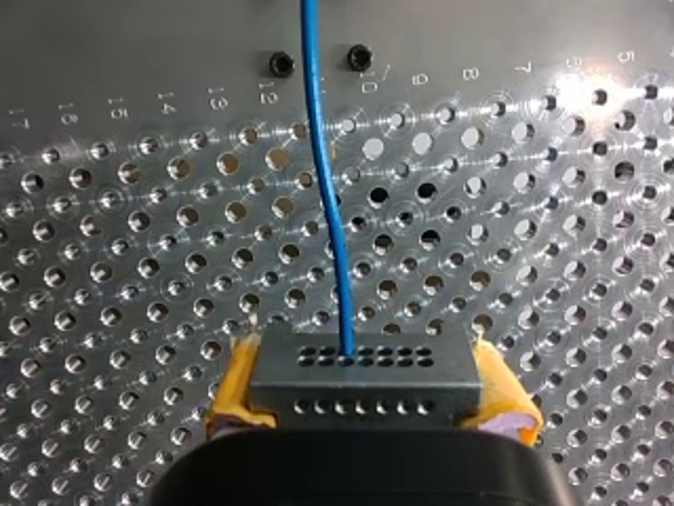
camera depth of the spot at column 533, row 294	27.2 centimeters
the dark connector @ column 365, row 374 distance to camera	10.8 centimeters
depth of the spot at column 114, row 454	29.5 centimeters
the spot at column 20, row 192 depth estimate	26.6 centimeters
Euclidean the spot at column 41, row 319–the dark connector @ column 365, row 374	21.7 centimeters
3D dist the spot at column 20, row 192 to the spot at column 51, row 414	10.0 centimeters
lens-to-spot at column 41, row 319 distance	27.9 centimeters
